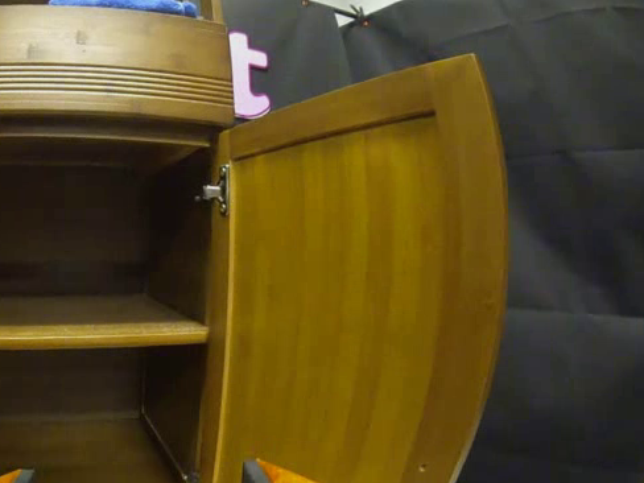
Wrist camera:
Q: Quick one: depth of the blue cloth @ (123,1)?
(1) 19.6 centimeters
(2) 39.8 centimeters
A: 2
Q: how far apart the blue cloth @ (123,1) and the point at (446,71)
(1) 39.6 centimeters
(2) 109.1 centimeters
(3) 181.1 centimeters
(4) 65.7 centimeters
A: 1
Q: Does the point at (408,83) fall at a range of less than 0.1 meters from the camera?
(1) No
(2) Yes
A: 1
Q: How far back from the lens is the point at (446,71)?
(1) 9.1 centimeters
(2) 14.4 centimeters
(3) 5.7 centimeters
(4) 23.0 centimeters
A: 4
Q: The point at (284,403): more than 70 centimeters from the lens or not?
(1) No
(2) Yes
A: 1
